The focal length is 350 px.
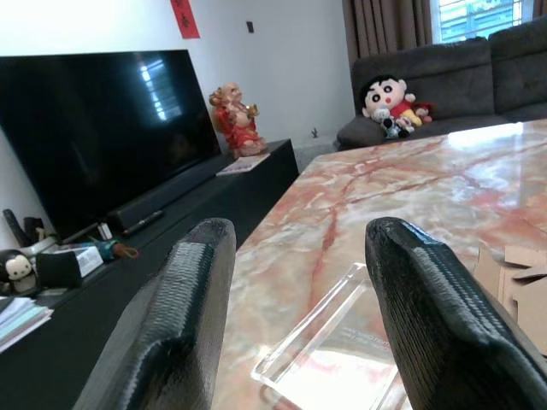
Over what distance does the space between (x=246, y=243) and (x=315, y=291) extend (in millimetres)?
195

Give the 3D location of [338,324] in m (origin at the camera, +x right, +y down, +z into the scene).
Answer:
(0.063, 0.118, 0.343)

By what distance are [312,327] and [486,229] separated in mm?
256

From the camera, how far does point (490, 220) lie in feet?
1.46

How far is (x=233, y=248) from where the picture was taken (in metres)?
0.10

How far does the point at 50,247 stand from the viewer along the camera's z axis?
1.21 metres

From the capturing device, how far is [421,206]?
1.733 ft

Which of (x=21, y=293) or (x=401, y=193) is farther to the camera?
(x=21, y=293)

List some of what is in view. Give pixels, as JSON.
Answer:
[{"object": "large black television screen", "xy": [102, 129]}]

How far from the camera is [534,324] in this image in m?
0.27

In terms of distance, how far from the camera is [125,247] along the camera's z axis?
109.1cm

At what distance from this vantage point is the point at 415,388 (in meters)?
0.07

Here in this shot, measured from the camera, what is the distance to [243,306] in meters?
0.41

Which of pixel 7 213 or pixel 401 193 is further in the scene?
pixel 7 213

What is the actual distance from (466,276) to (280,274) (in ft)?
1.31

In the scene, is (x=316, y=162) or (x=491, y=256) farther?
(x=316, y=162)

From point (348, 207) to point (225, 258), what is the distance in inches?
20.88

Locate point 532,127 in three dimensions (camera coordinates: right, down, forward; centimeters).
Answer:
(55.5, -16.8, 74.4)
